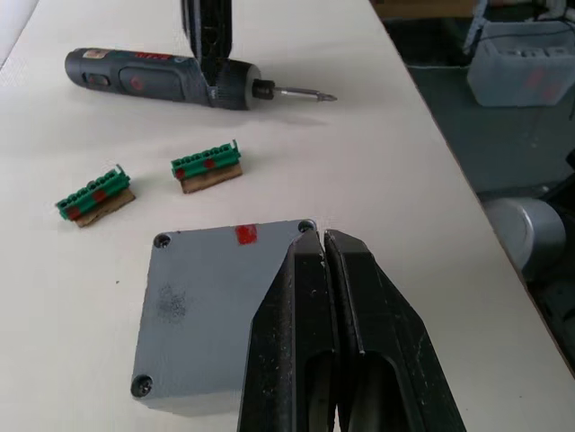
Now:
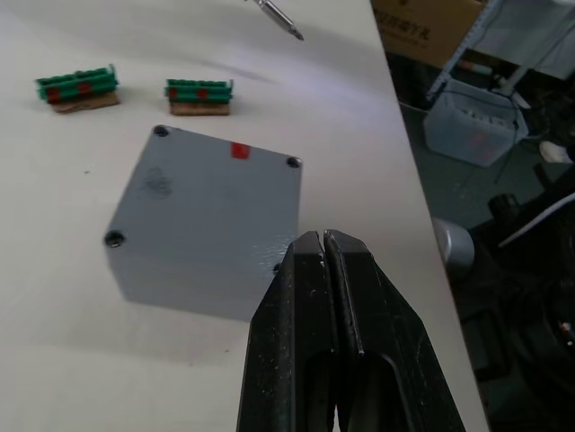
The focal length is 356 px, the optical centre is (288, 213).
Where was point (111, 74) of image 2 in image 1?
[120, 173]
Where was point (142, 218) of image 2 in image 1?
[160, 350]
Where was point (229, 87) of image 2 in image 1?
[234, 148]
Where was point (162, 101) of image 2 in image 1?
[174, 182]
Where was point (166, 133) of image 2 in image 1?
[168, 240]
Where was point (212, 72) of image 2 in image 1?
[217, 133]
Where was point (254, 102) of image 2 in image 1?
[266, 151]
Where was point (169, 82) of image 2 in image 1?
[174, 163]
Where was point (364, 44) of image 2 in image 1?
[369, 42]
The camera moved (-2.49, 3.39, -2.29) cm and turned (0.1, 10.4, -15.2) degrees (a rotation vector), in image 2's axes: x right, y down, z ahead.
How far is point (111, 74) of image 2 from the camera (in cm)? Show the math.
Match in image 1: (120, 173)
Lens distortion: small
Corrected for the turn = (120, 173) rotated by (-0.1, -10.4, 15.2) degrees = (52, 113)
Parallax in x = 52 - 111 = -59 px
Pixels from centre = 52 - 288 = -236 px
Depth = (focal length * move right - pixels from centre * move ahead) / parallax = (356 * (-2.49) - (-236) * (-2.29)) / (-59) = (-886.44 - 540.44) / (-59) = -1426.88 / (-59) = 24.2 cm
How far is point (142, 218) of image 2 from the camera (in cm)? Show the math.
Match in image 1: (160, 350)
Lens distortion: small
Corrected for the turn = (160, 350) rotated by (-0.1, -10.4, 15.2) degrees = (45, 313)
Parallax in x = 45 - 142 = -97 px
Pixels from centre = 45 - 288 = -243 px
Depth = (focal length * move right - pixels from centre * move ahead) / parallax = (356 * (-2.49) - (-243) * (-2.29)) / (-97) = (-886.44 - 556.47) / (-97) = -1442.91 / (-97) = 14.9 cm
